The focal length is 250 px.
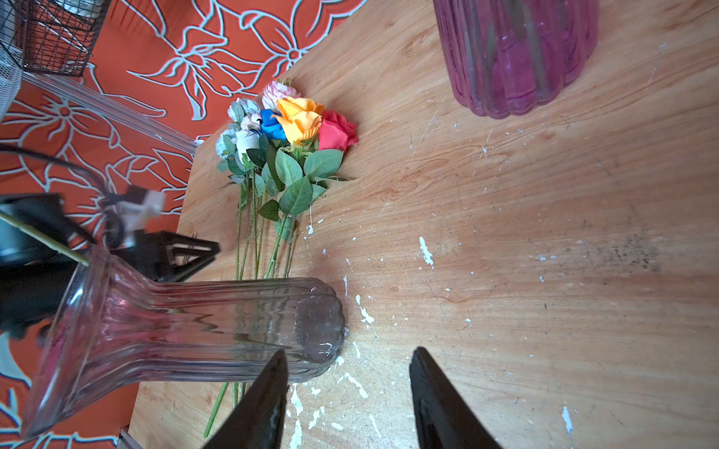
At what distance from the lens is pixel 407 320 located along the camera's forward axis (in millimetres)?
239

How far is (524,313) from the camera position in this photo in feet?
0.61

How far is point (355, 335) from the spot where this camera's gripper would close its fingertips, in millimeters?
188

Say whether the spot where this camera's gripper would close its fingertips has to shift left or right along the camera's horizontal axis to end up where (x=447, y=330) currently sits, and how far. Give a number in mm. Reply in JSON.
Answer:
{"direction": "right", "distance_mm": 84}

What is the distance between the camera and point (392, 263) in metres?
0.27

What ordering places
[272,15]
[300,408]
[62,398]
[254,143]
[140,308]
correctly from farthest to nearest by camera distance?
[272,15], [254,143], [300,408], [140,308], [62,398]

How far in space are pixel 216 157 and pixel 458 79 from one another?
0.65m

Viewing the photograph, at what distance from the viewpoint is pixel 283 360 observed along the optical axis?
0.09 meters

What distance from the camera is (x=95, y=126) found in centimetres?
66.5

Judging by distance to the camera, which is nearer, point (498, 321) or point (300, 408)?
point (498, 321)

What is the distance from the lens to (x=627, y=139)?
0.579 ft

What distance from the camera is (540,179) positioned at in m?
0.20

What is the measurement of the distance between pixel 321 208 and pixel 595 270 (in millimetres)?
284

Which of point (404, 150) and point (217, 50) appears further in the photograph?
point (217, 50)

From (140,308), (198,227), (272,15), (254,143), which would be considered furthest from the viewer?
(198,227)

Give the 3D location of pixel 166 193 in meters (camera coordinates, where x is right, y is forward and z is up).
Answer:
(-0.559, 0.765, 0.067)

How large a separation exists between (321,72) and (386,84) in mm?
171

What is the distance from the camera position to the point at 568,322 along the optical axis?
0.559 ft

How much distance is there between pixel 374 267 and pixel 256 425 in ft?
0.72

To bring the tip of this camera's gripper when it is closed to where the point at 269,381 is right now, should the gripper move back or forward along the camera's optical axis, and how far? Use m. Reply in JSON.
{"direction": "back", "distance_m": 0.019}

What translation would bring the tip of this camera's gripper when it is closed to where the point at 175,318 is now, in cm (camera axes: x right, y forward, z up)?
(-11.8, 7.7, -1.5)

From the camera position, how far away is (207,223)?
601 millimetres

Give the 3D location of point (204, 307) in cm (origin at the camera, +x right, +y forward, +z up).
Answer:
(-10.9, 18.8, -6.3)

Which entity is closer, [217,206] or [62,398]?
[62,398]

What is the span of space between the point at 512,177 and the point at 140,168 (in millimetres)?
908

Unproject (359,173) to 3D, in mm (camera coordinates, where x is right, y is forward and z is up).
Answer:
(11, 330, 54)

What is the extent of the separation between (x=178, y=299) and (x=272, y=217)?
202 millimetres
